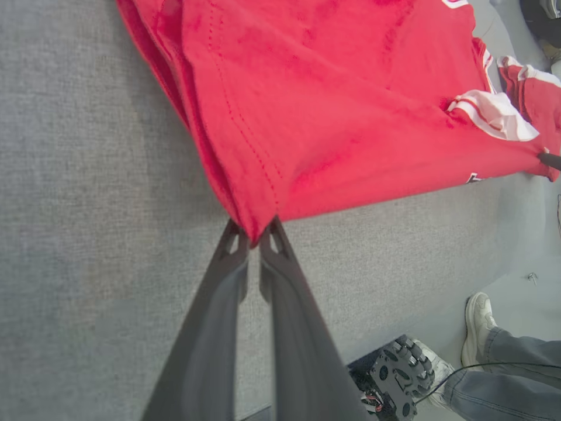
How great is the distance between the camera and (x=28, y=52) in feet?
0.31

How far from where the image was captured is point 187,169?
134 millimetres

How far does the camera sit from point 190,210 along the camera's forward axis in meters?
0.14

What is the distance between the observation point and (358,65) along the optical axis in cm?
21.4

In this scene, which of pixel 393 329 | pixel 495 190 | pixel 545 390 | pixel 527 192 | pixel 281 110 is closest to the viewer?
pixel 281 110

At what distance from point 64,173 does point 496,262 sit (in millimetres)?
452

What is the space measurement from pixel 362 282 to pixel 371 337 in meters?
0.05

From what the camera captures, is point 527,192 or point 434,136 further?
point 527,192

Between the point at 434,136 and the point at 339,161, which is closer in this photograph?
the point at 339,161

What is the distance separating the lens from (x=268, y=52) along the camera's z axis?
16.0 centimetres

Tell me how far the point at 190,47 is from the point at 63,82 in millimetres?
58

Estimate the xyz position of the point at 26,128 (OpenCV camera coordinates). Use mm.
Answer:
(-97, -32, 95)

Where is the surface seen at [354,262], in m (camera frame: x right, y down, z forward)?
(0.052, 0.037, 0.210)

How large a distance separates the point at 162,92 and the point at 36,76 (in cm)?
5.0

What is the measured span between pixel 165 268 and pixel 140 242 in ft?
0.06

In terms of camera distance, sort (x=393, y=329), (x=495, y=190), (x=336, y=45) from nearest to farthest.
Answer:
(x=336, y=45), (x=393, y=329), (x=495, y=190)

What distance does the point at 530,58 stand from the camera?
208.0cm

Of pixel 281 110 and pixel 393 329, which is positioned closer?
pixel 281 110

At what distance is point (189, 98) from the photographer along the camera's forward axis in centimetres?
12.4

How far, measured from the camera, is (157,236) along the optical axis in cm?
12.6

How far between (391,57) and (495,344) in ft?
3.36

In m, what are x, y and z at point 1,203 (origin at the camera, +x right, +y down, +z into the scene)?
(-0.102, -0.002, 0.091)

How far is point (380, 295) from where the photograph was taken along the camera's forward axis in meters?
0.23
